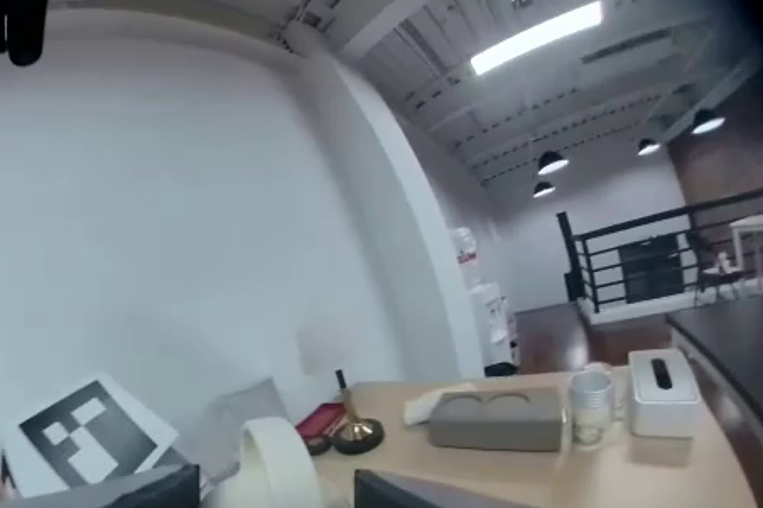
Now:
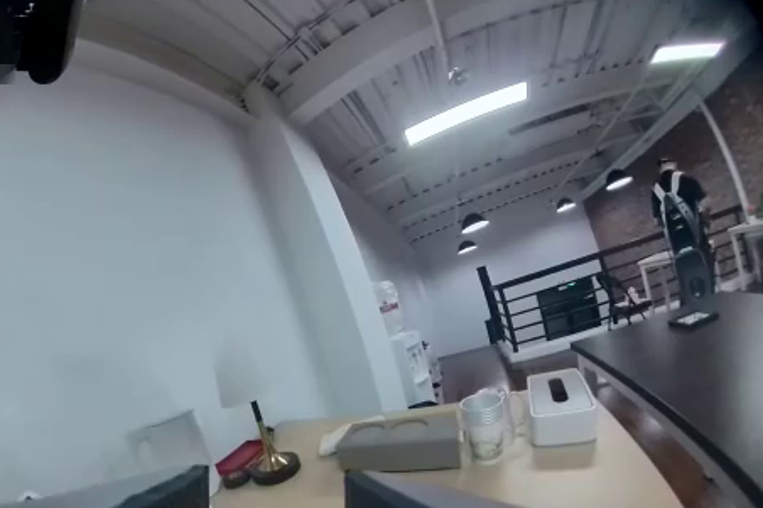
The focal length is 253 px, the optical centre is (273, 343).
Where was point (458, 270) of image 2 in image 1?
[534, 214]
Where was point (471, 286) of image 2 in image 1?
[549, 232]
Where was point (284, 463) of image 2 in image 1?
[368, 432]
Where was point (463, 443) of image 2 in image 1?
[565, 424]
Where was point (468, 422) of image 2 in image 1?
[574, 403]
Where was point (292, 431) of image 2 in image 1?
[371, 394]
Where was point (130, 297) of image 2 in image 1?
[200, 264]
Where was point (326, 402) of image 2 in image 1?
[402, 362]
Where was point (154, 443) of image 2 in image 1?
[237, 411]
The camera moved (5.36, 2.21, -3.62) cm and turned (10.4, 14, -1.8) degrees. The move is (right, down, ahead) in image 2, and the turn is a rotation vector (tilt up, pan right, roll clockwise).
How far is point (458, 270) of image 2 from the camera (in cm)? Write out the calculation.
In image 1: (534, 214)
Lens distortion: too large to triangulate
Estimated depth ≈ 400.5 cm
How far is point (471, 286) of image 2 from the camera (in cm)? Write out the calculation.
In image 1: (549, 232)
Lens distortion: too large to triangulate
Estimated depth ≈ 391.5 cm
